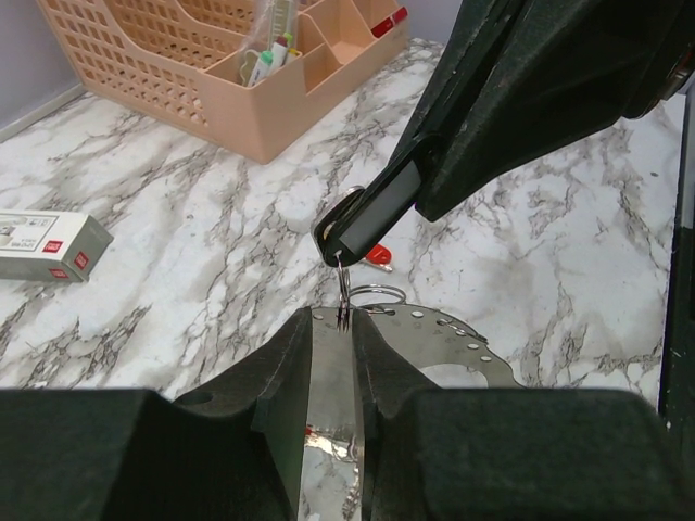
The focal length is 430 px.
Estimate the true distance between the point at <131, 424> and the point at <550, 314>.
35.0 centimeters
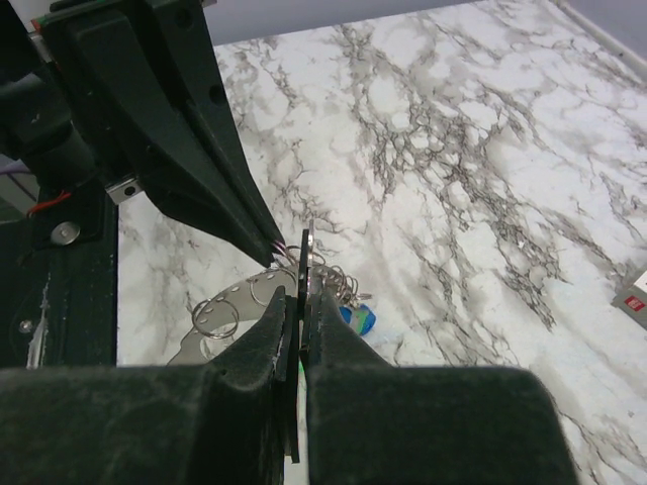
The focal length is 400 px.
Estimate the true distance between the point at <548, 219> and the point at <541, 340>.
13.7 centimeters
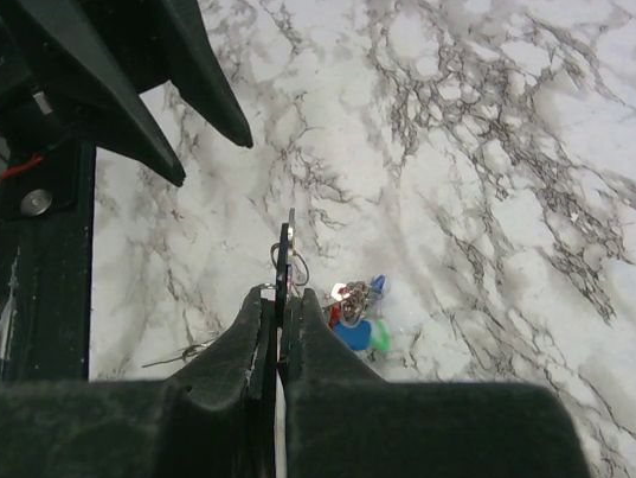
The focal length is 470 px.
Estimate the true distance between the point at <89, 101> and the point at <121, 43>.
4.4 centimeters
